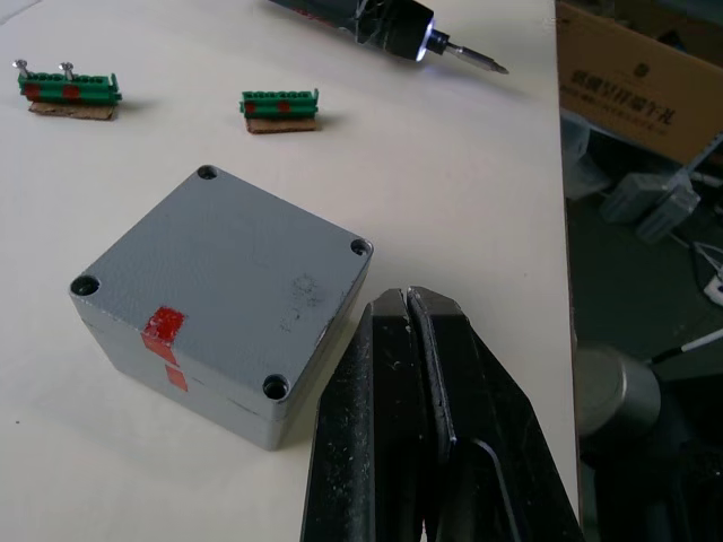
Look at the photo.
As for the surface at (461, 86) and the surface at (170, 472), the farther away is the surface at (461, 86).
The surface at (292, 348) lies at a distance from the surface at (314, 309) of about 1.5 cm.
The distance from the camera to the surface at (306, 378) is 15.4 cm.
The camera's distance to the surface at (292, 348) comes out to 13.5 cm.
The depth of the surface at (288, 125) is 28.0 cm.
